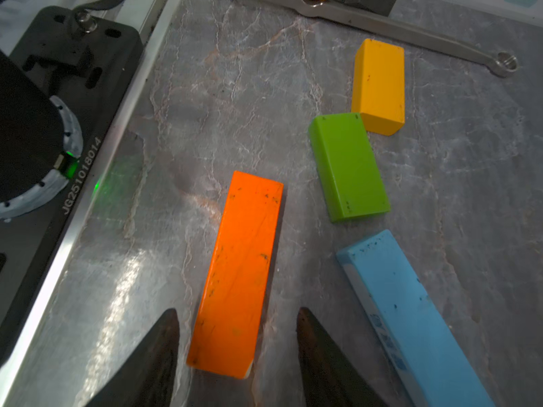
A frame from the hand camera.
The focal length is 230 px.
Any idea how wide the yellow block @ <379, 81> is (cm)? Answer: 3.2cm
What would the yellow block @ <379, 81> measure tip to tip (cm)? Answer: Estimated 6.3cm.
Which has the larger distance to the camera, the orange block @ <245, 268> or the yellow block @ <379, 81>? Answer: The yellow block, I'd say.
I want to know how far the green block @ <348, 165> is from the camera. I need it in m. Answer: 0.132m.
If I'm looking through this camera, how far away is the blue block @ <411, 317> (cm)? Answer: 11.2cm from the camera.
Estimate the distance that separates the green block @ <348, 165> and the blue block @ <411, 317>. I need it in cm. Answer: About 7.8cm.
